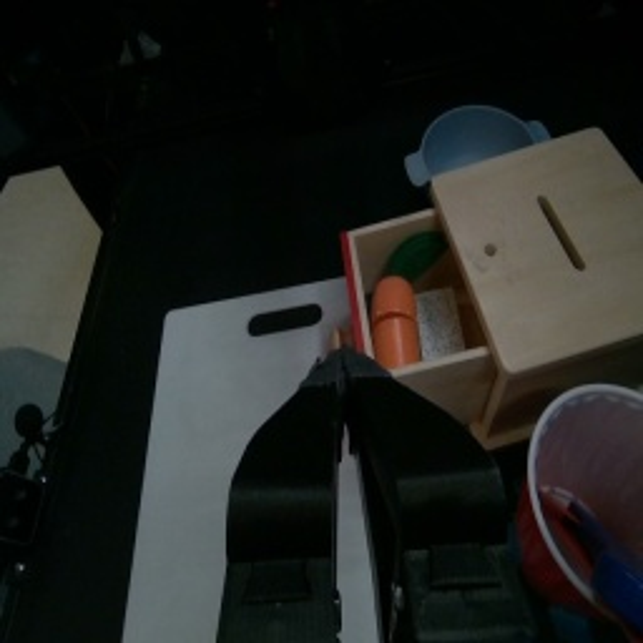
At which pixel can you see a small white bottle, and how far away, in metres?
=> not in the image
please estimate depth for the drawer
[metres] Number only.
=> 0.288
